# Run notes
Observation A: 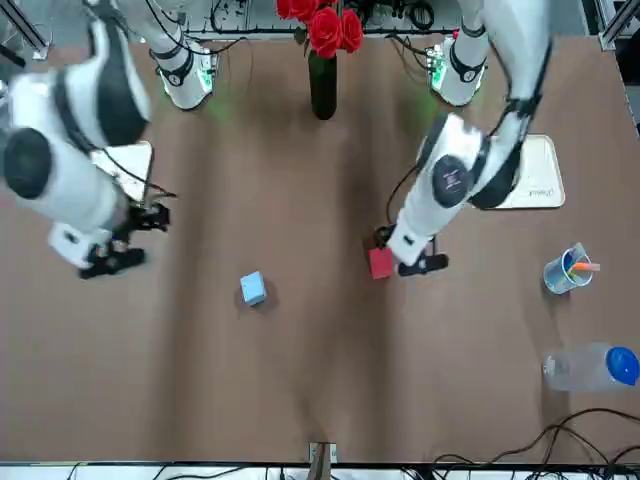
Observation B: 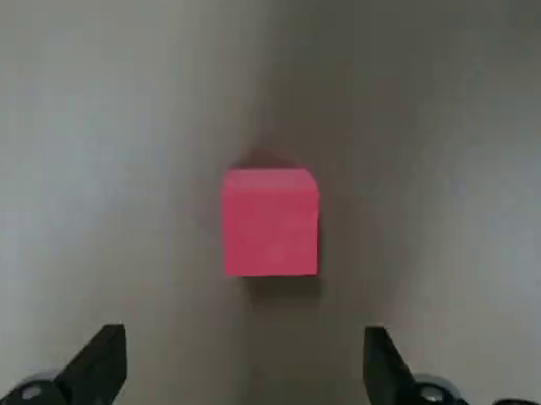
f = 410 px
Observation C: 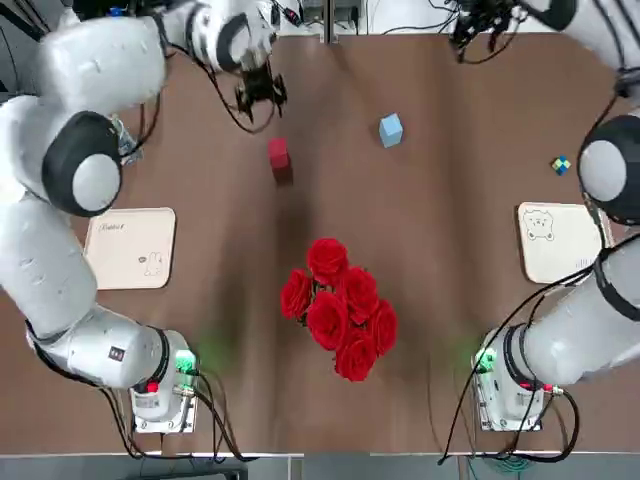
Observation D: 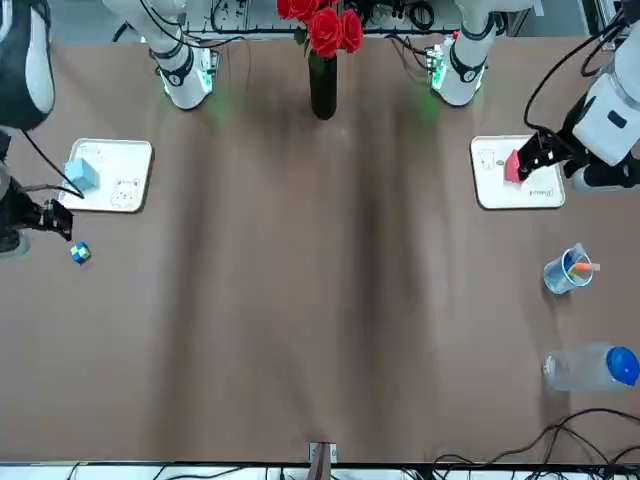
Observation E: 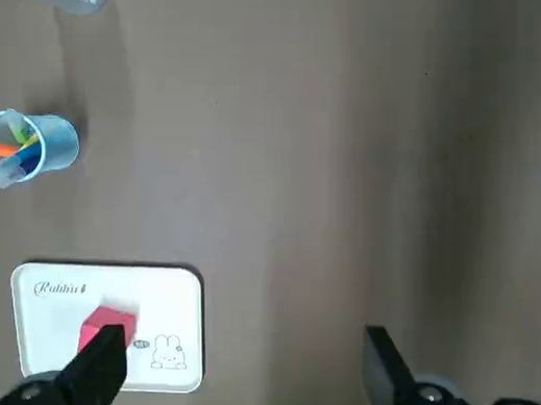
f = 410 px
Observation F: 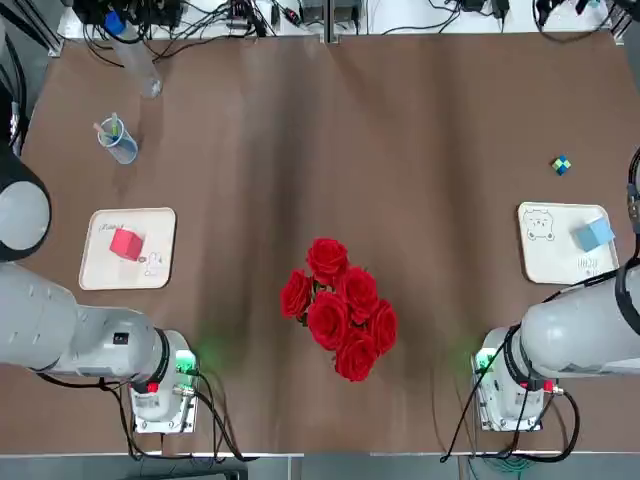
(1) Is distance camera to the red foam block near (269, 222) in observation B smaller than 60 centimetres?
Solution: Yep
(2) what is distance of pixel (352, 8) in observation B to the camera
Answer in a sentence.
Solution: The distance from the camera to pixel (352, 8) in observation B is 27.3 centimetres.
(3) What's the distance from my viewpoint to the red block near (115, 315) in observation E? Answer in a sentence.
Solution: Seen from the camera, the red block near (115, 315) in observation E lies at a depth of 63.9 centimetres.
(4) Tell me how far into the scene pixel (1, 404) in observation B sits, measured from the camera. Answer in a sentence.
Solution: Along the camera's viewing axis, pixel (1, 404) in observation B is 9.9 centimetres out.
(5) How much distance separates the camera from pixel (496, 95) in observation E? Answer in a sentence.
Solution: The distance between the lens and pixel (496, 95) in observation E is 57.5 centimetres.
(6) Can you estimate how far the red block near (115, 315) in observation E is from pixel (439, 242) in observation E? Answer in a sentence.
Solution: The direct distance between pixel (439, 242) in observation E and the red block near (115, 315) in observation E works out to 52.0 centimetres.
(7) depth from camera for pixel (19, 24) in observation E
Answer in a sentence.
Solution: Pixel (19, 24) in observation E sits 57.0 centimetres from the camera.
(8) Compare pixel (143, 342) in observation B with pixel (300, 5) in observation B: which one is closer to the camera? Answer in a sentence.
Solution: From the camera's viewpoint, the closer of pixel (143, 342) in observation B and pixel (300, 5) in observation B is pixel (300, 5) in observation B.
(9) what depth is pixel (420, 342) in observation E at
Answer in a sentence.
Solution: Pixel (420, 342) in observation E sits 65.5 centimetres from the camera.
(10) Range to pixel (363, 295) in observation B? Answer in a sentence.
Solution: The depth of pixel (363, 295) in observation B is 33.6 centimetres.
